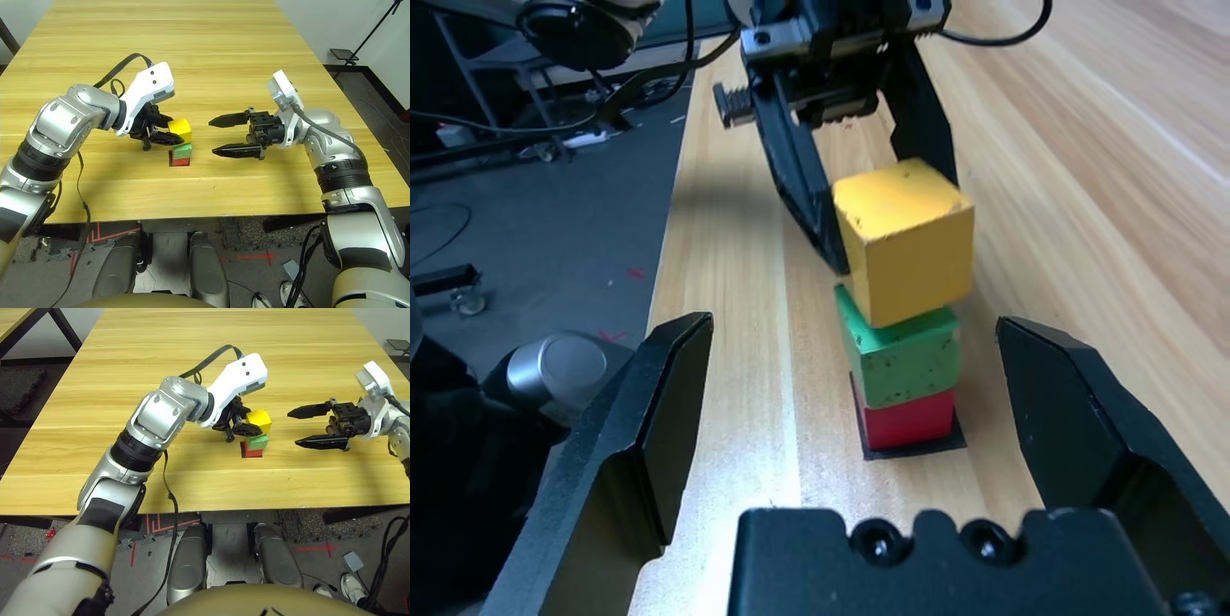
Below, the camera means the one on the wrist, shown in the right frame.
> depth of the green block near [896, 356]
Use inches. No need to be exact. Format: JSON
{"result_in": 8}
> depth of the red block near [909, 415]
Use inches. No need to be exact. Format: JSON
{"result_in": 9}
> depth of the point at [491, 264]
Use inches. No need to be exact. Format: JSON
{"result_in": 70}
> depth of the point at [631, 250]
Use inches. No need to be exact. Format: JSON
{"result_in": 67}
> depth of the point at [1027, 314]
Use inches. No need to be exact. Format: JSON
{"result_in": 11}
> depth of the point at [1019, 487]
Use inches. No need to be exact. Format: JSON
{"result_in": 9}
